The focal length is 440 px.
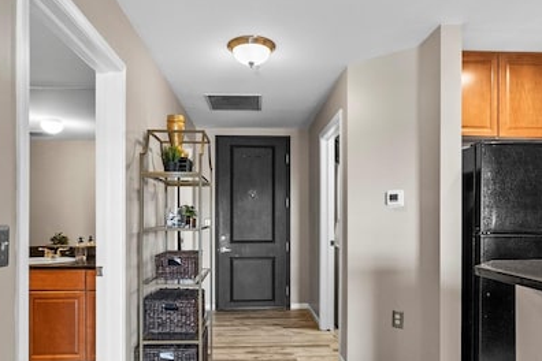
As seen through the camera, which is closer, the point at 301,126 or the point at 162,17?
the point at 162,17

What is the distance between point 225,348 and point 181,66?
8.17 feet

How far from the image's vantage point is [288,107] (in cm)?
480

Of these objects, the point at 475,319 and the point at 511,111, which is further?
the point at 511,111

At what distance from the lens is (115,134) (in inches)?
96.0

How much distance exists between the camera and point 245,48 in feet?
9.59

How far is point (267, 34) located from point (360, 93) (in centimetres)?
91

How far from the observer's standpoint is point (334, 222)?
4.83 meters

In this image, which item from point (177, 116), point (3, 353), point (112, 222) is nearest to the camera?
point (3, 353)

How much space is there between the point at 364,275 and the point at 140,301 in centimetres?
167

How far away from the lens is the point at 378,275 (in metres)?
3.26

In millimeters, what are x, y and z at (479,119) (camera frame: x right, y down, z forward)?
(1408, -401, 3072)

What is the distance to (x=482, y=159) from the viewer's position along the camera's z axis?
262 cm

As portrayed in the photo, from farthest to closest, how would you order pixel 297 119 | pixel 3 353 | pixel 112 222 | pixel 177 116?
pixel 297 119
pixel 177 116
pixel 112 222
pixel 3 353

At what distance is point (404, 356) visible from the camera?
305cm

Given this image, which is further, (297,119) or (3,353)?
(297,119)

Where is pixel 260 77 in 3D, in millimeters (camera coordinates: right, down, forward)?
(-89, -859, 3826)

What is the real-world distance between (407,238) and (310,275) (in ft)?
8.88

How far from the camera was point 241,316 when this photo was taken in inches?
207

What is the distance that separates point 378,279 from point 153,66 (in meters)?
2.30

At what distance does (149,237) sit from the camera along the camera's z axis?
10.2 feet

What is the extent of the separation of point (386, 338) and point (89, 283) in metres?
2.25

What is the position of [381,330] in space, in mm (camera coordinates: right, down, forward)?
(818, 1118, 3222)
